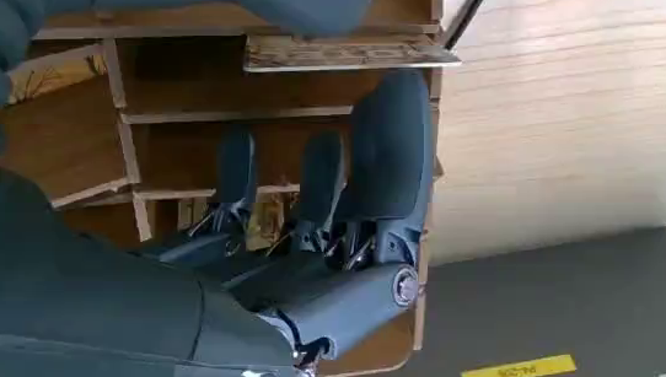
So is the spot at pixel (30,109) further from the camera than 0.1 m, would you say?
yes
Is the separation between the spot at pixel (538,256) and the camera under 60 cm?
yes
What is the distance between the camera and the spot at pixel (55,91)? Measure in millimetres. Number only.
198
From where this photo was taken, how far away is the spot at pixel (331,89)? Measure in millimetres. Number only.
173
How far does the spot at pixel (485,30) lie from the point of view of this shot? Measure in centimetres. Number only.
26.3
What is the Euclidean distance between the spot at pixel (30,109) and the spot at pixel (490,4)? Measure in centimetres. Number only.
20.2
